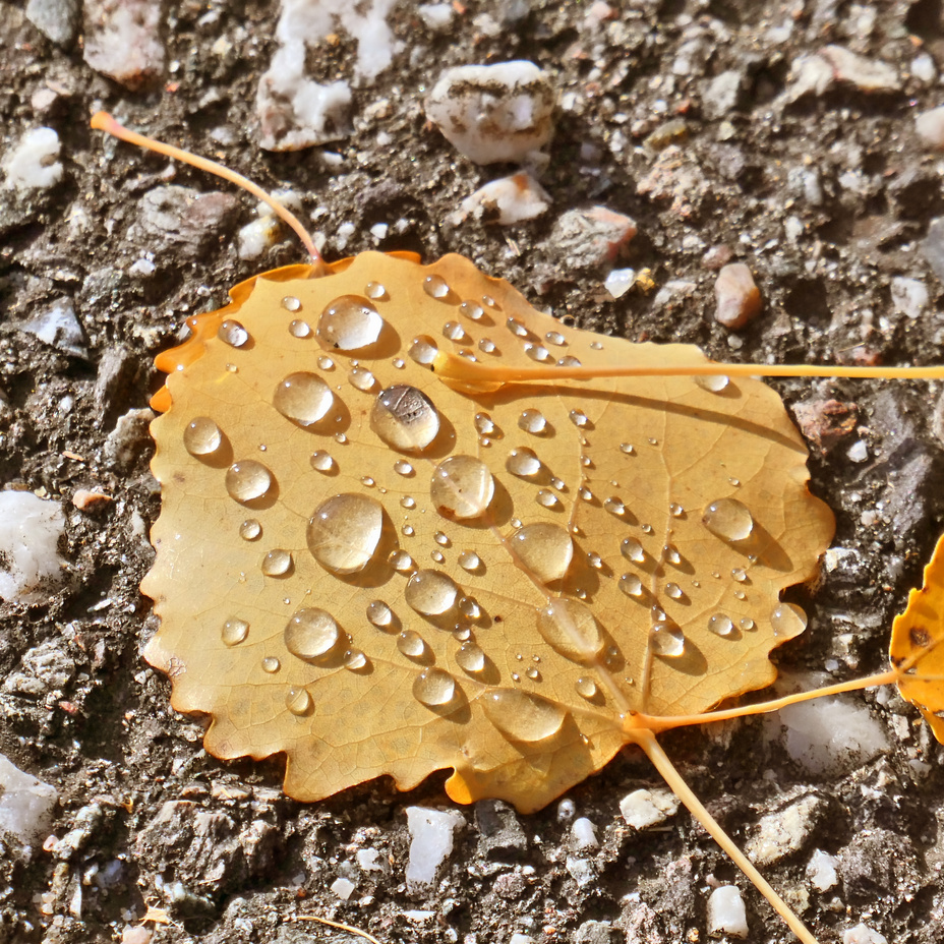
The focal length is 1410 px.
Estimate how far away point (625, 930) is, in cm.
10.1
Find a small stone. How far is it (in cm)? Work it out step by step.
Location: (493, 110)
Endpoints: (425, 107), (552, 112)
Size in pixels = √((552 − 425)² + (112 − 107)²) = 127 px
Physical size ≈ 1.1 cm
Distance from the camera = focal length × physical size / size in pixels = 1410 × 1.1 / 127 = 12.2 cm
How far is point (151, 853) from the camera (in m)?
0.101
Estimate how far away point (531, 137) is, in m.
0.120
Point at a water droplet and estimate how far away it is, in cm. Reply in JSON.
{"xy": [522, 714], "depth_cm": 10.1}
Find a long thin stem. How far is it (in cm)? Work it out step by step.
Location: (212, 168)
Endpoints: (99, 111), (325, 264)
Size in pixels = √((325 − 99)² + (264 − 111)²) = 273 px
Physical size ≈ 2.2 cm
Distance from the camera = focal length × physical size / size in pixels = 1410 × 2.2 / 273 = 11.4 cm
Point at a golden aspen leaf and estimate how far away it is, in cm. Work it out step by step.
Location: (460, 536)
Endpoints: (162, 507), (815, 570)
Size in pixels = √((815 − 162)² + (570 − 507)²) = 656 px
Physical size ≈ 4.8 cm
Distance from the camera = focal length × physical size / size in pixels = 1410 × 4.8 / 656 = 10.3 cm
